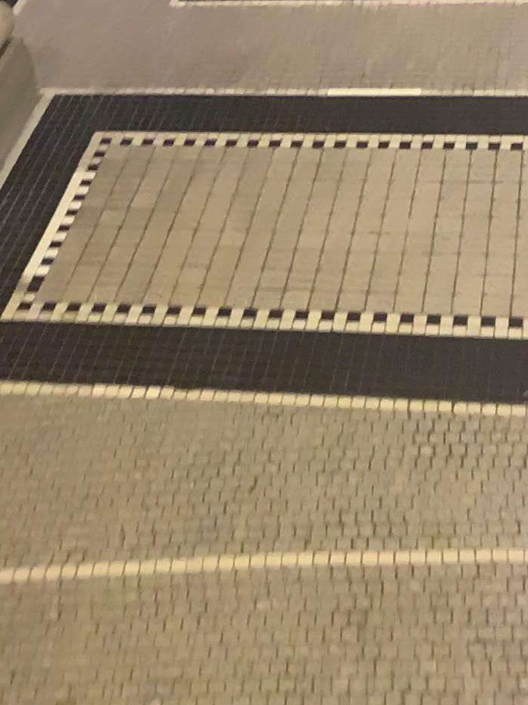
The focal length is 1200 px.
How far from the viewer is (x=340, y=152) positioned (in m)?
2.07

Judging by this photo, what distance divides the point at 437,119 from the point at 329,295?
0.47 meters

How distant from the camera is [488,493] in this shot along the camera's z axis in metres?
1.54

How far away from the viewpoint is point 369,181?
2.01m

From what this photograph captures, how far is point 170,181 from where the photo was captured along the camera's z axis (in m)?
2.09

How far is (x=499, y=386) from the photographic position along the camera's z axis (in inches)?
65.8

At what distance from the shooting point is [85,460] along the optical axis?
5.53 ft

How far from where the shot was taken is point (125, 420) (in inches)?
67.9

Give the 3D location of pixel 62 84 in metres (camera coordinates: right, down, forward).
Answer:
(-0.40, -0.52, 2.36)

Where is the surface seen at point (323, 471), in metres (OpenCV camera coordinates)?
(0.08, 0.15, 1.60)

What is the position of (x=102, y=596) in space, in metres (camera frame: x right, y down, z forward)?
(-0.19, 0.29, 1.53)

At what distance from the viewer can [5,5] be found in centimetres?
258

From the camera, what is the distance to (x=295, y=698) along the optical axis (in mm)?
1394
